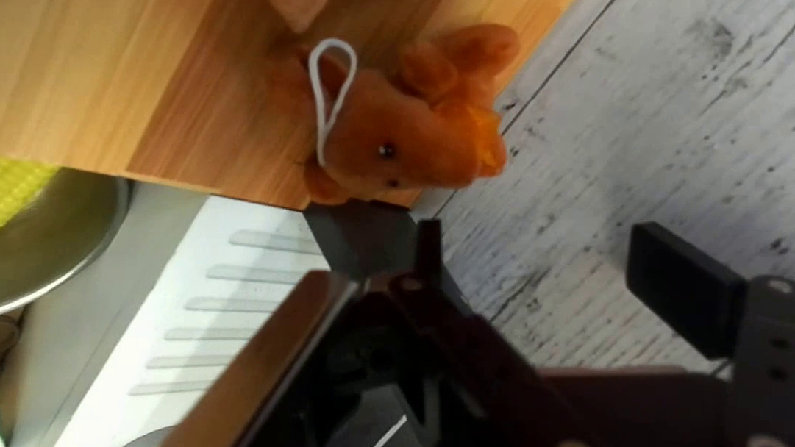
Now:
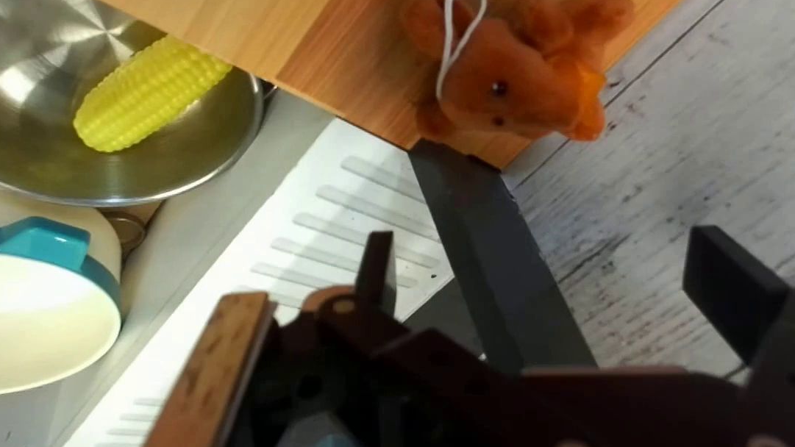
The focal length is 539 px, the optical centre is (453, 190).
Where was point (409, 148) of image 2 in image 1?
[302, 208]
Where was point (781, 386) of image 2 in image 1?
on the gripper
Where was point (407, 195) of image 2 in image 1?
[311, 253]
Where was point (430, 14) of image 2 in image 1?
[294, 81]
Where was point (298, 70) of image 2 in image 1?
[152, 156]
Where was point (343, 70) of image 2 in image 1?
[208, 147]
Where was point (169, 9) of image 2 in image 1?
out of view
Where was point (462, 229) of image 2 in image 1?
hidden
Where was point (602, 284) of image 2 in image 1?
[530, 323]
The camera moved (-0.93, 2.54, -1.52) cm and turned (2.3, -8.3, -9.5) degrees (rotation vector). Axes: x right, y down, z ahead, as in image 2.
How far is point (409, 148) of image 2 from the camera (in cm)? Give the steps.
Match in image 1: (302, 208)
Lens distortion: small
Without the rotation = (302, 208) rotated by (-2.3, 8.3, 9.5) degrees = (380, 211)
Shift in y = 211 - 148 = 63 px
Pixels from centre = 211 - 190 = 21 px
Depth = (focal length · move down - pixels from centre · move ahead) / shift = (539 · 2.54 - 21 · (-1.52)) / 63 = (1369.06 - (-31.92)) / 63 = 1400.98 / 63 = 22.2 cm
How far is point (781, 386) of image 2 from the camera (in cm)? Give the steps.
Match in image 1: it moves with the camera, so can't triangulate
Depth by eye ≈ 8.0 cm
